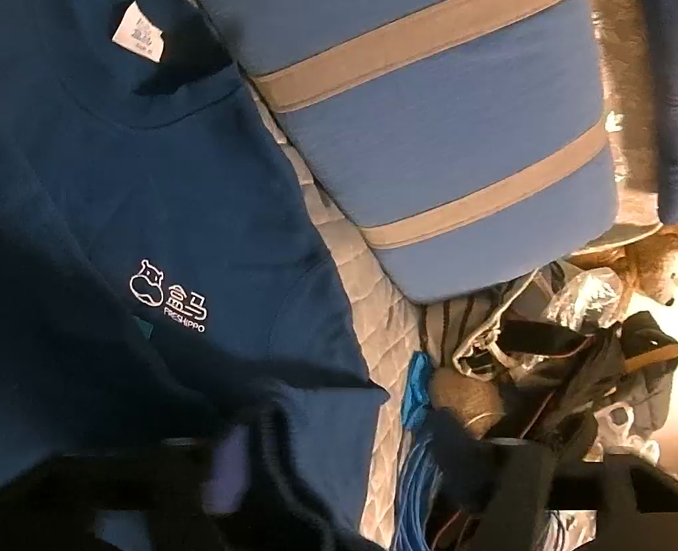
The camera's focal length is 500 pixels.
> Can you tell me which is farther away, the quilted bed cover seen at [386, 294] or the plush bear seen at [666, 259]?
The plush bear.
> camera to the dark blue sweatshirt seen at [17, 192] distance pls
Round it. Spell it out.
Twenty centimetres.
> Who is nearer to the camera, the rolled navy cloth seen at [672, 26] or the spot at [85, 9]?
The spot at [85, 9].
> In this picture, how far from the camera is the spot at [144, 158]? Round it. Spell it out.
Twenty-nine centimetres.
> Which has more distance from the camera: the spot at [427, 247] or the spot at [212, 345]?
The spot at [427, 247].
